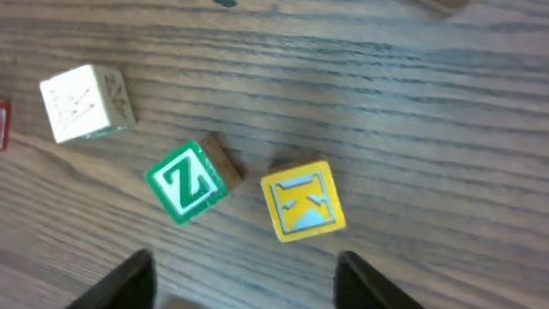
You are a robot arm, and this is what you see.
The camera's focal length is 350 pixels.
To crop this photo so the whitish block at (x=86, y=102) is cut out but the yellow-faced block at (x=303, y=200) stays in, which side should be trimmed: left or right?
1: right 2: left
2
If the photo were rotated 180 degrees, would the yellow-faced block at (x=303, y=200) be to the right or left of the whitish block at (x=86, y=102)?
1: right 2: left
2
